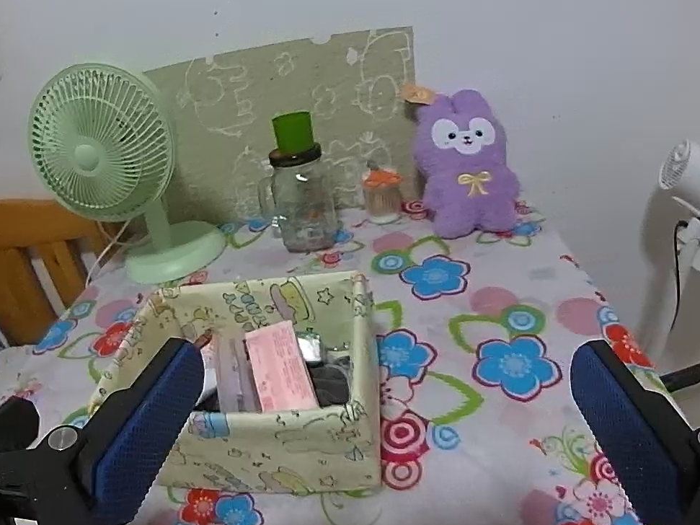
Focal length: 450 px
Camera directions only: what left/right, up/down and forward/back move takes the pale yellow fabric basket at <315, 449> to the purple plush rabbit at <459, 147>? Give it in inches. 5.6 to the right, 9.3 up and 13.8 forward
Please say whether the purple plush rabbit is too wide for gripper fingers that open to 8 inches. no
camera-relative depth of the purple plush rabbit versus the pink packet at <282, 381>: farther or closer? farther
To put the pink packet where the purple plush rabbit is, should it go right or left in the photo? right
